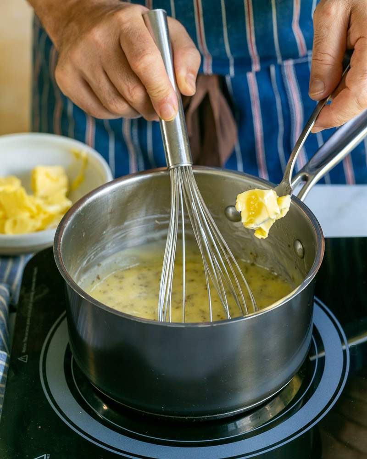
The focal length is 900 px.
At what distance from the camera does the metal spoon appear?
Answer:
Approximately 61.1 centimetres.
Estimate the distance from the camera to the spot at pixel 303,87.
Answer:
Approximately 85.3 centimetres.
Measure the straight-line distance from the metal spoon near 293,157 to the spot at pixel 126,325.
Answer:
Approximately 16.8 centimetres.
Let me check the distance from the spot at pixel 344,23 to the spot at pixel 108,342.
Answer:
Approximately 28.3 centimetres.
